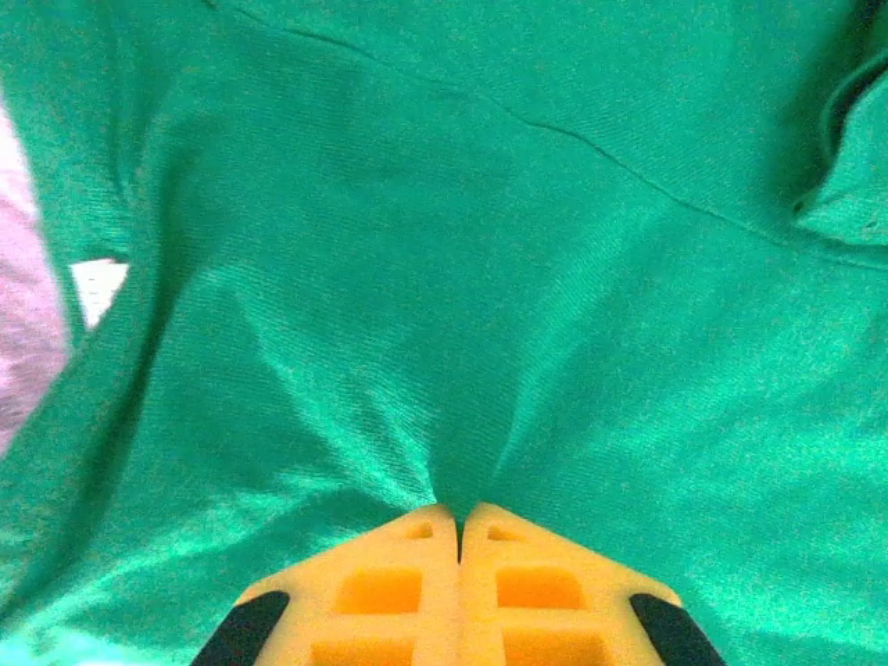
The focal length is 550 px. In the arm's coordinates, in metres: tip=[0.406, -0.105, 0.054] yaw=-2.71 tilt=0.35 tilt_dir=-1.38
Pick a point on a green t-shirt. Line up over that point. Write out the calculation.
Green t-shirt: pixel (534, 257)
Going straight down, the gripper lands at: (449, 488)
Error right in the picture ≈ 0.019 m
Error up in the picture ≈ 0.048 m
Picture right, in the arm's axes = (cos(yaw), sin(yaw)) = (cos(-2.71), sin(-2.71)) = (-0.908, -0.418)
Picture up, in the arm's axes = (-sin(yaw), cos(yaw)) = (0.418, -0.908)
Move = error right × picture right + error up × picture up = 0.019 × (-0.908, -0.418) + 0.048 × (0.418, -0.908) = (0.003, -0.052) m
Target = tip + move = (0.406, -0.105) + (0.003, -0.052) = (0.409, -0.157) m
Distance to move = √(0.003² + (-0.052)²) = 0.052 m
Lined up before the move (within 0.02 m)? 0.052 ≥ 0.02, so no
